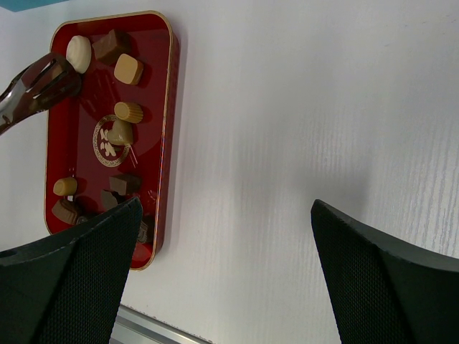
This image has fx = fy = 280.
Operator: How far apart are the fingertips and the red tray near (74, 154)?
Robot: around 9.9 in
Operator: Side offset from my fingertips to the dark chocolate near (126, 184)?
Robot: left: 3.7 in
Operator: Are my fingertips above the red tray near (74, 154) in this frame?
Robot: no
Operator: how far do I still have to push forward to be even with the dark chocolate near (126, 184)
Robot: around 3.0 in
